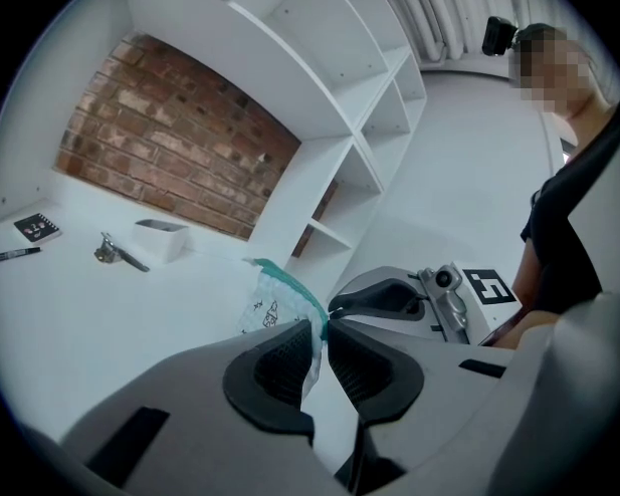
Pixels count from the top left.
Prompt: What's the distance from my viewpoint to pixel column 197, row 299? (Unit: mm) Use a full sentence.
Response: From the lens, pixel column 197, row 299 is about 266 mm away.

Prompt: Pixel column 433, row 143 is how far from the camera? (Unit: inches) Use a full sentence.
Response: In camera coordinates, pixel column 433, row 143 has a depth of 23.9 in.

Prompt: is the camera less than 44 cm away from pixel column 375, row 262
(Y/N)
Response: N

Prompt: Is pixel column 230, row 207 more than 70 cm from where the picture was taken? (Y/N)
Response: N

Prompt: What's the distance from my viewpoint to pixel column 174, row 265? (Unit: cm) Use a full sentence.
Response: Seen from the camera, pixel column 174, row 265 lies at a depth of 30.7 cm.

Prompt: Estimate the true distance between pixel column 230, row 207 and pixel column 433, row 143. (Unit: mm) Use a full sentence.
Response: Taking depth into account, pixel column 230, row 207 and pixel column 433, row 143 are 1093 mm apart.

